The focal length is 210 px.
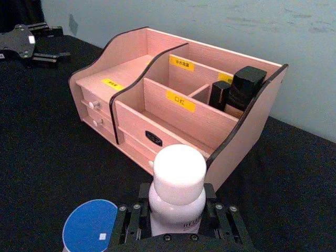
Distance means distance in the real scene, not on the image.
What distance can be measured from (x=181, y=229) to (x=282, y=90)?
355 millimetres

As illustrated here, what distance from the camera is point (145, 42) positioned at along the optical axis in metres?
0.430

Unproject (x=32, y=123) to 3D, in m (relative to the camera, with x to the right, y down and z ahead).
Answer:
(-0.255, -0.004, 0.389)

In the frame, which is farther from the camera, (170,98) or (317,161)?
(317,161)

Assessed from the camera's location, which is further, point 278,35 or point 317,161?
point 278,35

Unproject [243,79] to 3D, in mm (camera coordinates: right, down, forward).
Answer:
(84, -52, 226)

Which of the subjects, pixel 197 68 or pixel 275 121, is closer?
pixel 197 68

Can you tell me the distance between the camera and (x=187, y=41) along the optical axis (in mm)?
363

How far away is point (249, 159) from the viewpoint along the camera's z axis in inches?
12.97

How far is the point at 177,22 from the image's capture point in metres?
0.470

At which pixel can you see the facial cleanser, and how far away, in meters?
(178,197), 0.123 meters

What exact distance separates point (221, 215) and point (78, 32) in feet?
2.782

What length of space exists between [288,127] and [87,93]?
372 millimetres

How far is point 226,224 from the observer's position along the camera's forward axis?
125 millimetres

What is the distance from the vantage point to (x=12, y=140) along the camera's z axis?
0.354 m

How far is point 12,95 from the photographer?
1.522ft

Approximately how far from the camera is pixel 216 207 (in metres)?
0.139

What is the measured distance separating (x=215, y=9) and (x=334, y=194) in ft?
1.207
